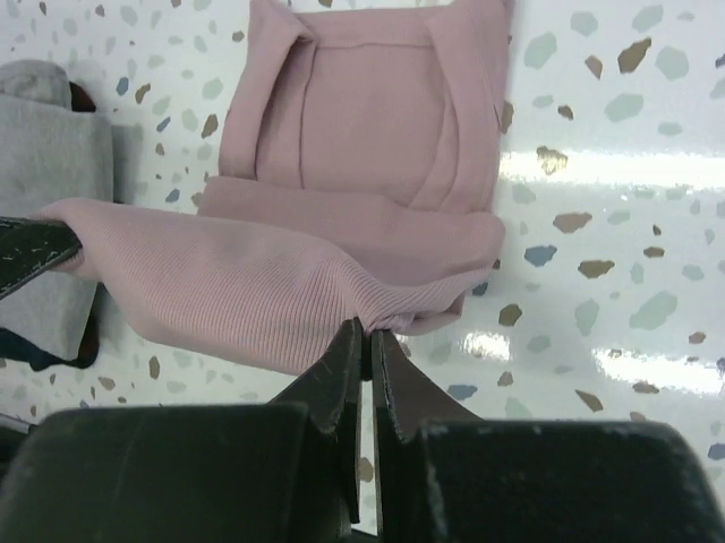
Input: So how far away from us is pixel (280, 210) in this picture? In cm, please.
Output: 30.5 cm
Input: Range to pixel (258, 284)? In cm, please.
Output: 16.1 cm
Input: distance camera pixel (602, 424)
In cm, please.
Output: 3.3 cm
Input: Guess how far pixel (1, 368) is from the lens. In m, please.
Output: 0.456 m
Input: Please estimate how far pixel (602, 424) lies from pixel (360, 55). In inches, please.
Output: 12.2 in
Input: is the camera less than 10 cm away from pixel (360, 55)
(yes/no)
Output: No
